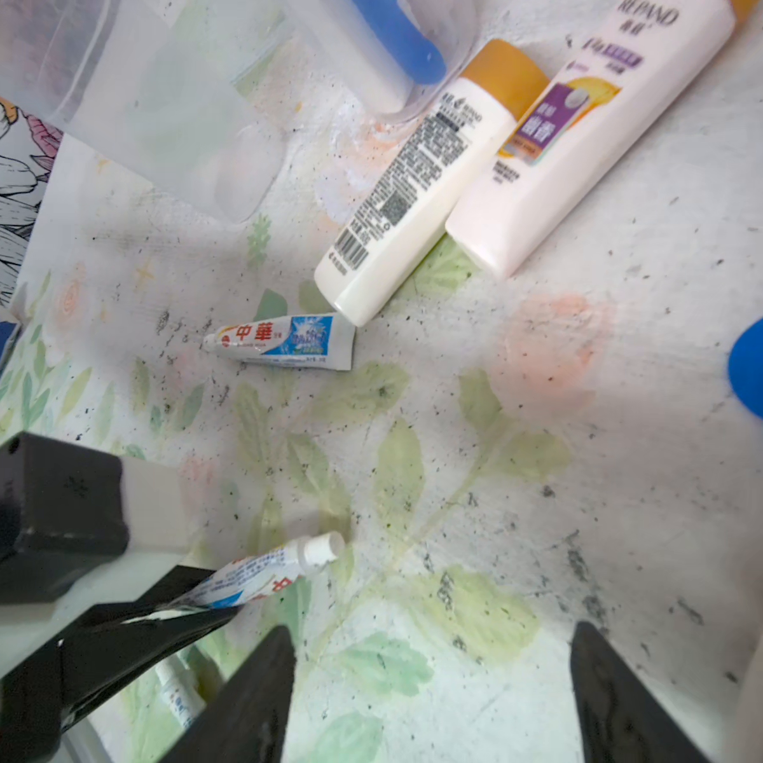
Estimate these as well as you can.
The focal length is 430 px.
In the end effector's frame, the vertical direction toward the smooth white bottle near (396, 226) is up.
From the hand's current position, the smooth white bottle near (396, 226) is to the left.
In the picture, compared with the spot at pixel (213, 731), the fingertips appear higher.
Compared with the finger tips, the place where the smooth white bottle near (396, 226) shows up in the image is higher.
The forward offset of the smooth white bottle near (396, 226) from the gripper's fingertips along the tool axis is 13 cm.
